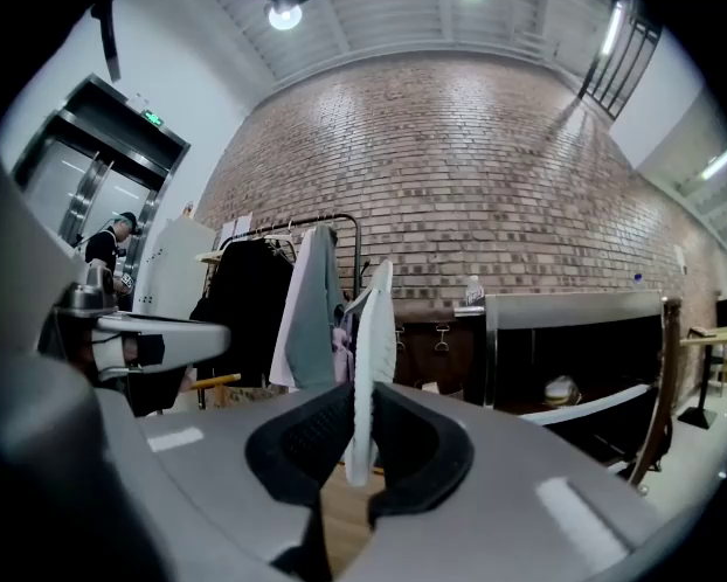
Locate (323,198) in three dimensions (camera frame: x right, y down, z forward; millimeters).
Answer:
(-276, -633, 1112)

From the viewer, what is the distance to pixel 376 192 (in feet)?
3.303

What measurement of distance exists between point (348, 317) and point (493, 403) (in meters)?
0.513

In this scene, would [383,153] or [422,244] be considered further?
[383,153]

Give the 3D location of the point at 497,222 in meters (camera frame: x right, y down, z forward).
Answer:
(0.718, -0.372, 0.781)

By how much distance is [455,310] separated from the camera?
0.370 m

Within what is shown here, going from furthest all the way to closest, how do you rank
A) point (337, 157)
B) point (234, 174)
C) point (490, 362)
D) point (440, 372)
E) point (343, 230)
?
point (234, 174), point (337, 157), point (343, 230), point (440, 372), point (490, 362)

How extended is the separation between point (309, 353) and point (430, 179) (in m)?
1.117

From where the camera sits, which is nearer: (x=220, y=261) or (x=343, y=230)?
(x=220, y=261)

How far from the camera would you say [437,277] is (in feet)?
2.694

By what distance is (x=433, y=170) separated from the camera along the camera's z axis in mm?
937

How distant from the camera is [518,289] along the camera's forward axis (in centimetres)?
69.9

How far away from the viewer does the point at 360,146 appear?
1.134 m

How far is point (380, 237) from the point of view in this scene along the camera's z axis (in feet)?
3.092

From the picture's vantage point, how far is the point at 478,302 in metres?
0.380

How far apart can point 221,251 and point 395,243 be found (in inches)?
35.61

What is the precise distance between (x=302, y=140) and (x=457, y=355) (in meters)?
2.049

